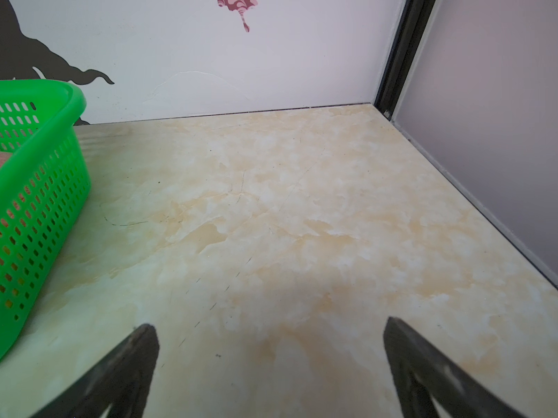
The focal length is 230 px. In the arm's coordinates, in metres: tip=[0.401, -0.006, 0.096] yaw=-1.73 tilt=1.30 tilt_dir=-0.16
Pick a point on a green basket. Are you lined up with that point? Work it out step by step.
Green basket: at (4, 237)
Where the gripper would land, going straight down: (272, 388)
Error right in the image: about -0.173 m
Error up in the image: about 0.059 m
Image right, in the arm's axes = (cos(yaw), sin(yaw)) = (cos(-1.73), sin(-1.73)) = (-0.159, -0.987)
Image up, in the arm's axes = (-sin(yaw), cos(yaw)) = (0.987, -0.159)
Move = error right * image right + error up * image up = -0.173 * (-0.159, -0.987) + 0.059 * (0.987, -0.159) = (0.086, 0.161) m
New position = tip + move = (0.401, -0.006) + (0.086, 0.161) = (0.487, 0.155) m
Distance to move = sqrt(0.086^2 + 0.161^2) = 0.183 m
Lined up (within 0.02 m)? 0.183 >= 0.02, so no
